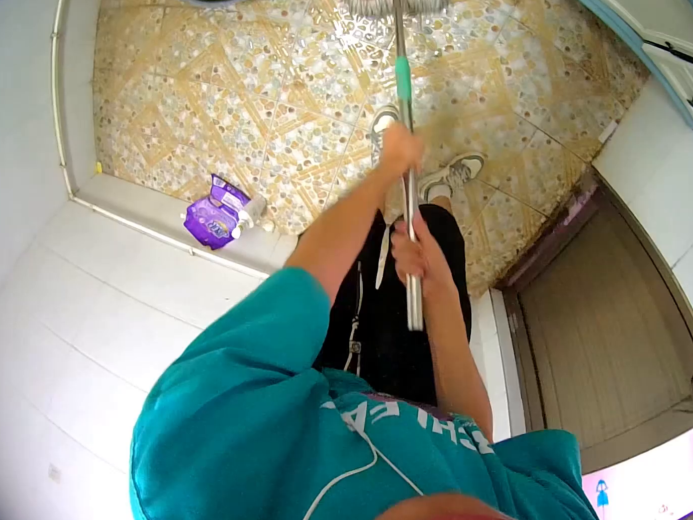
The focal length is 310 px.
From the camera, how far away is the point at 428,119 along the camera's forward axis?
3.081 feet

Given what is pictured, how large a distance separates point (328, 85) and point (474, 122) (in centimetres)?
51.3

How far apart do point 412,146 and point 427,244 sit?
0.16 m

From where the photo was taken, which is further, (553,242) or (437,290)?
(553,242)

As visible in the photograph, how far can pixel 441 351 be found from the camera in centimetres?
42.3

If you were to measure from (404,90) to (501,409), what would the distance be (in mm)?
1116

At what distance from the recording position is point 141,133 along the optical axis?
1.06m

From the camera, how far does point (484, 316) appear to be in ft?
4.25

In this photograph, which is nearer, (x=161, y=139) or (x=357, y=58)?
(x=357, y=58)

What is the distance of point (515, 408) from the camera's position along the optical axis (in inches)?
37.76

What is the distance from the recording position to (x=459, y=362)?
0.41 metres

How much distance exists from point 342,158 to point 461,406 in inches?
36.44

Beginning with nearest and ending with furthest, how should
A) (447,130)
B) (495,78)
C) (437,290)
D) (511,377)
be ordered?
(437,290) < (495,78) < (447,130) < (511,377)

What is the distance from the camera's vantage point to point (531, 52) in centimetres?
68.0

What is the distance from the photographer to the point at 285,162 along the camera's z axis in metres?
1.12

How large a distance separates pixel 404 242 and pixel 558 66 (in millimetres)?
873

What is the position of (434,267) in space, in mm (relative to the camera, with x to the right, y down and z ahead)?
(130, 11, 443)

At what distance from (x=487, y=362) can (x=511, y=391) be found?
0.619 feet

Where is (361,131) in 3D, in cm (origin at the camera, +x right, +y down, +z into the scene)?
(4.3, -44.3, 100.4)

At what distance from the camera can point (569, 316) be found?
0.94 m

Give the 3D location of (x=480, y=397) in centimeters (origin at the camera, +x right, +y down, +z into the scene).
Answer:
(19.3, 20.7, 39.3)

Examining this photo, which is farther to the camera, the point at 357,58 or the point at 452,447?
the point at 357,58

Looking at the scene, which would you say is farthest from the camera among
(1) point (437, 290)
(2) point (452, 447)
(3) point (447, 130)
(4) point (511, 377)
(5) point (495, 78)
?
(4) point (511, 377)
